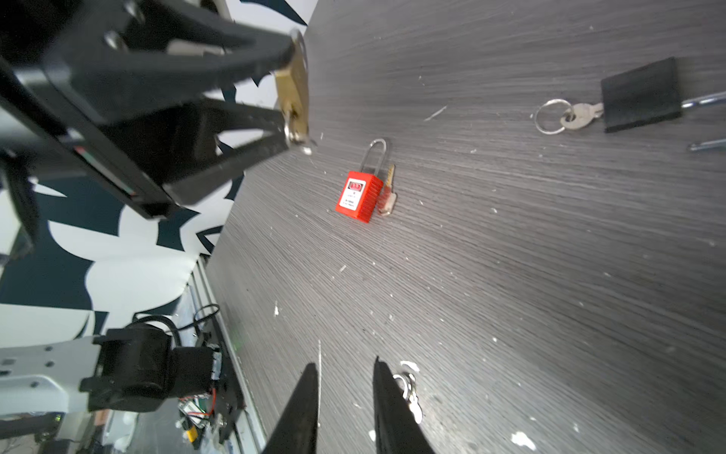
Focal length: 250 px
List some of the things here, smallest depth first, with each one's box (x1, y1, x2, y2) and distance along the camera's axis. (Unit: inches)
silver key: [560, 103, 604, 130]; 6.3 in
red padlock: [335, 138, 388, 223]; 10.4 in

